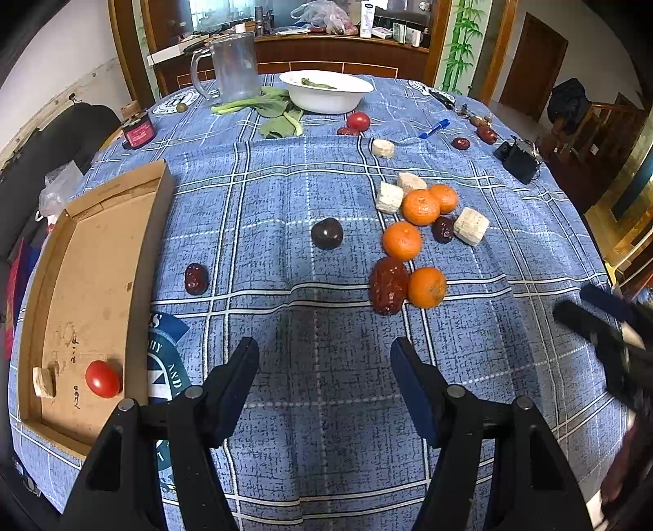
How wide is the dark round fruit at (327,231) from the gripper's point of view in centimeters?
~2.6 centimeters

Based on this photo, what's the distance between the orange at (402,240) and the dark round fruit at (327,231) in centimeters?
~6.1 centimeters

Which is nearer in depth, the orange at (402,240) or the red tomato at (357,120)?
the orange

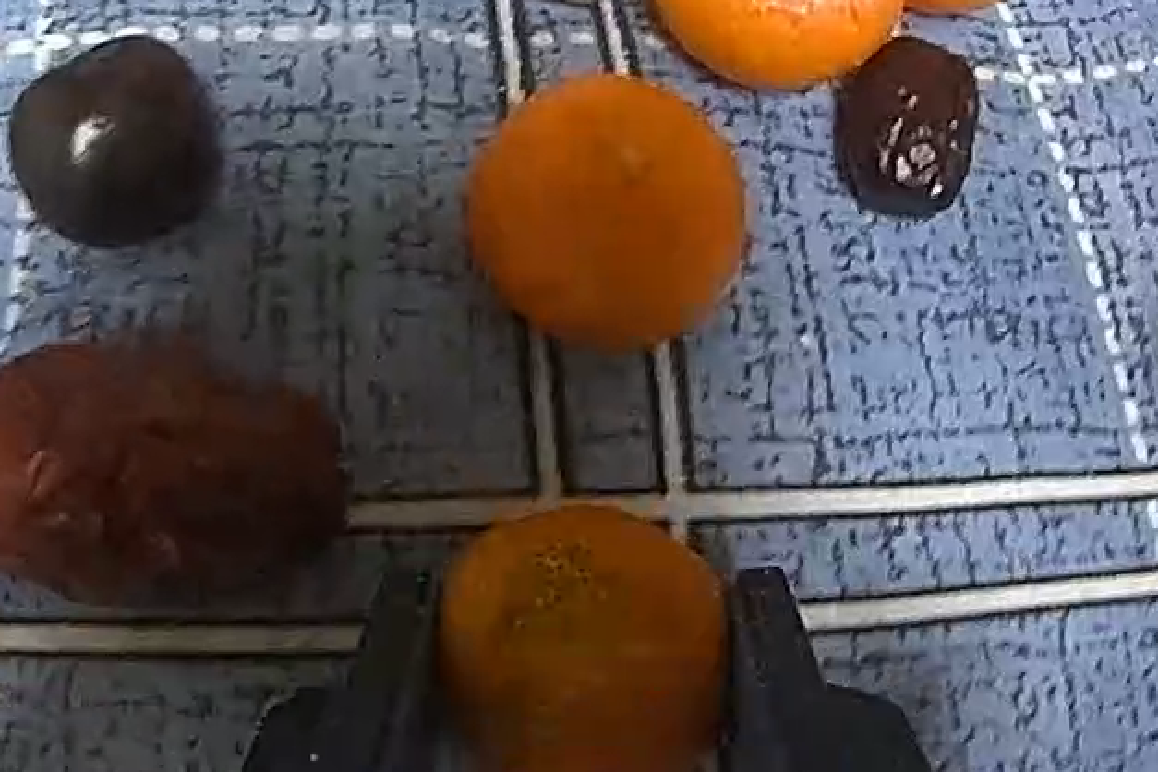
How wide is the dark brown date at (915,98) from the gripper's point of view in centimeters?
~2.0 centimeters

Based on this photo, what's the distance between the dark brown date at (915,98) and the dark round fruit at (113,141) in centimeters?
~10.7 centimeters

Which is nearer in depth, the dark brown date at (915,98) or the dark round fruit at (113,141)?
the dark round fruit

